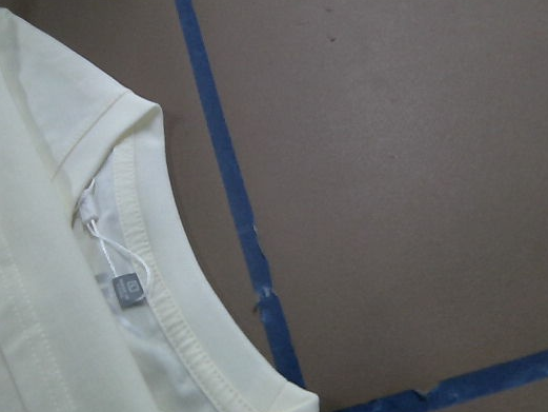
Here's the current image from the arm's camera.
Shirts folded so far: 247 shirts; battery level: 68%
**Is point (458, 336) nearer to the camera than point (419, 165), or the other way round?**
point (458, 336)

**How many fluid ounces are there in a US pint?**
There are 16 US fluid ounces in a US pint.

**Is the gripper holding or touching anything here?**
No gripper is visible in the photo, and nothing is seen being held.

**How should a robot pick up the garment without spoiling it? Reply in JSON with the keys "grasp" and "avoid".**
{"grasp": "pinch the fabric gently with clean fingers", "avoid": "pulling on the tag string or dragging the pale cloth over dirty surfaces"}

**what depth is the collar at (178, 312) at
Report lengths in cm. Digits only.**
21.8

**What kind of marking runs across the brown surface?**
Strips of blue tape run across it, looking worn and torn in places.

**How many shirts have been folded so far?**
247 shirts

